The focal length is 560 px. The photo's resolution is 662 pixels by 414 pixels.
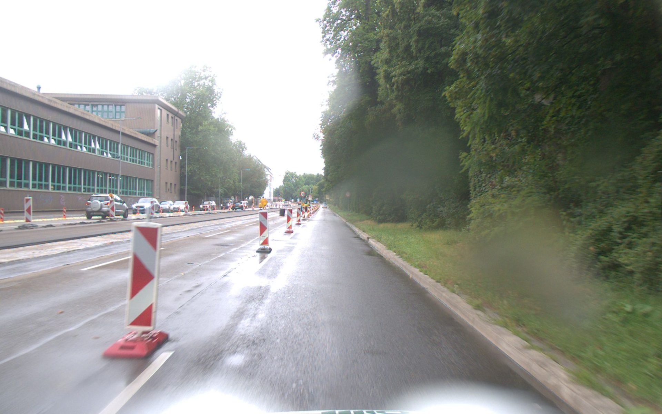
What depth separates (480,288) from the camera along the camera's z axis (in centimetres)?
884

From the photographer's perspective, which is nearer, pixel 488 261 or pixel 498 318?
pixel 498 318

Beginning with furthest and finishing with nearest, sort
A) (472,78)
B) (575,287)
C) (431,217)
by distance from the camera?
(431,217), (472,78), (575,287)

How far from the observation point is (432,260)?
44.4ft

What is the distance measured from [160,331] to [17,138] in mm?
49918

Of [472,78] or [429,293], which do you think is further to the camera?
[472,78]

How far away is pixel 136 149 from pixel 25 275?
70.5 m

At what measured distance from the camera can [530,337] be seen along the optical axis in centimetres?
606

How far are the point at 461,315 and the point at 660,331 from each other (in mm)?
2744

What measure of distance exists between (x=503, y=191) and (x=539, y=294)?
5.39 meters

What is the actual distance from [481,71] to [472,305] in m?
5.71

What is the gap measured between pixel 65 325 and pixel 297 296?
367 cm

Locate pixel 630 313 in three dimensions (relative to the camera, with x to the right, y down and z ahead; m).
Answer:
(3.39, 1.21, 6.43)

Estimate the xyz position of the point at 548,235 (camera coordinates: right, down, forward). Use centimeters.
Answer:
(471, 68, 1234)

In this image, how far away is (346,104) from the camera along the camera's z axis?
4535cm

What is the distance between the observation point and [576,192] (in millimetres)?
12655

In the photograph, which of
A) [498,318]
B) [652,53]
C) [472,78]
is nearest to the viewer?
[498,318]

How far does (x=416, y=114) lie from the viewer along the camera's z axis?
22.1 m

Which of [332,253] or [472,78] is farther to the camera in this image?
[332,253]

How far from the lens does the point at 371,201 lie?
146 ft

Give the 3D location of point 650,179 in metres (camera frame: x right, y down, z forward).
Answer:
(5.84, -0.43, 10.36)

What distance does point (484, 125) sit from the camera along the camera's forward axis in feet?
41.5

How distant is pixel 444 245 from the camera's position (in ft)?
56.8
